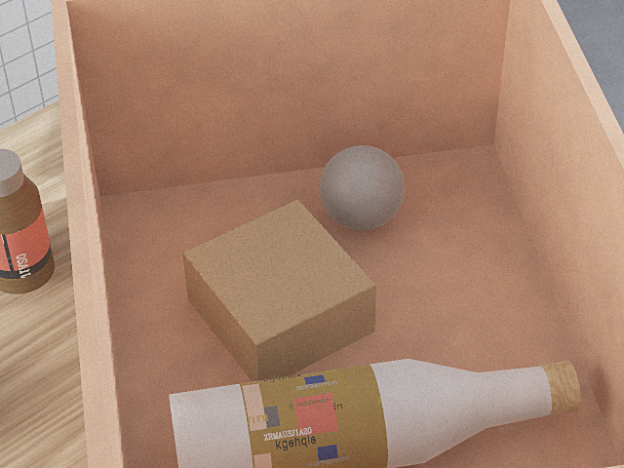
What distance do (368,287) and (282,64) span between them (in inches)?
6.54

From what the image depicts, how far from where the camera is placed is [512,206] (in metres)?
0.944

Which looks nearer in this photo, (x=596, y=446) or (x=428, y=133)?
(x=596, y=446)

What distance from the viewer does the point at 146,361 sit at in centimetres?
85.5

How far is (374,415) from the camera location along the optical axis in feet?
2.483

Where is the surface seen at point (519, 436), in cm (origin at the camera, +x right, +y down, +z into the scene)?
(12.2, 11.9, 81.3)

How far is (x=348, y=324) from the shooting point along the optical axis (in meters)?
0.846

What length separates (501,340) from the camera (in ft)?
2.830

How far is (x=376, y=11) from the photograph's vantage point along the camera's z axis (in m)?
0.882

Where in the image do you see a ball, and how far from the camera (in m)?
[362, 187], 0.890 m

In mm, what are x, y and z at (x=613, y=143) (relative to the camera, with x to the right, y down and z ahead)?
(162, -49, 741)

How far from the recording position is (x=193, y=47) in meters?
0.877

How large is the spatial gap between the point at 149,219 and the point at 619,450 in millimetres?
349

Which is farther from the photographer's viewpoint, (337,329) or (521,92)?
(521,92)

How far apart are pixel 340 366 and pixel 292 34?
0.703ft

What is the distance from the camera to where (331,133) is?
95.1 centimetres

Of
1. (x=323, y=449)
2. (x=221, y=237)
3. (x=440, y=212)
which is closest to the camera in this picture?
(x=323, y=449)

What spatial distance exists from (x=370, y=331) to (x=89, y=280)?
24.1 centimetres

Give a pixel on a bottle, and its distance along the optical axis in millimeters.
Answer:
(361, 414), 756 millimeters
